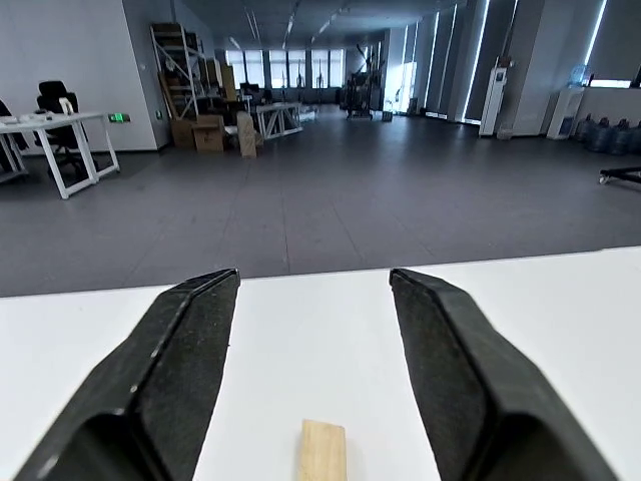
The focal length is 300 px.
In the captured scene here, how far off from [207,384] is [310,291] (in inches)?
14.81

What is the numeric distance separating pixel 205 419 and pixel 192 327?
0.077 feet

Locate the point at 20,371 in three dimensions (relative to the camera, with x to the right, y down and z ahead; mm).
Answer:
(-318, 120, 321)

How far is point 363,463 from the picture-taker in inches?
9.66

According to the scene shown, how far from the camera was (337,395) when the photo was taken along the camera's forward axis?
30.0 centimetres

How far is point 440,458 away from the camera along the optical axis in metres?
0.067

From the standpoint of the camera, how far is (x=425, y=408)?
0.074m

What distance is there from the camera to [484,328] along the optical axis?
0.204 feet

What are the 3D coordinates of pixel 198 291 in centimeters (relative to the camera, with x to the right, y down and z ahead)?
(-3.0, 0.8, 7.6)

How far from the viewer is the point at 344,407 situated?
11.36 inches

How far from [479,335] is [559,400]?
1.5cm

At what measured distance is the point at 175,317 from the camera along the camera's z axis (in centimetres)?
6.6

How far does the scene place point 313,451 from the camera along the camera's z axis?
0.232 metres

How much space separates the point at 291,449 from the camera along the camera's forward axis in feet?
0.838

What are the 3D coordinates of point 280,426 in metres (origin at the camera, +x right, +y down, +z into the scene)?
(-0.033, 0.149, 0.273)
